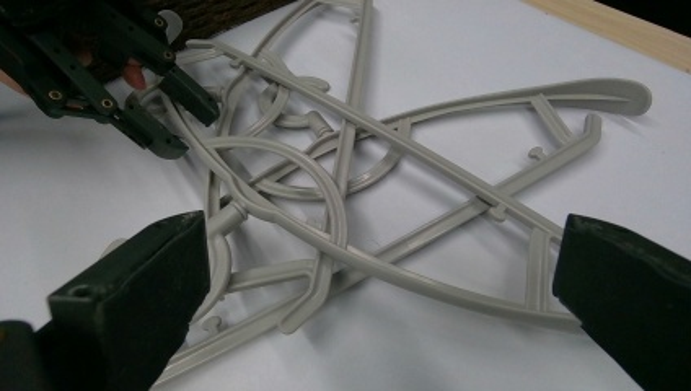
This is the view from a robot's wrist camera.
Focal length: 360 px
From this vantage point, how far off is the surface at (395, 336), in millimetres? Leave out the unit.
188
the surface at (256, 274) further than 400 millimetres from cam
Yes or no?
no
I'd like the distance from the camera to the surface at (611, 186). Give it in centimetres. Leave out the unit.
23.5
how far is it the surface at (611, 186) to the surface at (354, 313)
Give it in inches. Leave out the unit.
7.5
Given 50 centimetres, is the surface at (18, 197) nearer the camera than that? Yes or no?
yes
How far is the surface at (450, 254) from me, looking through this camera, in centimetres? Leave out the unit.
21.2
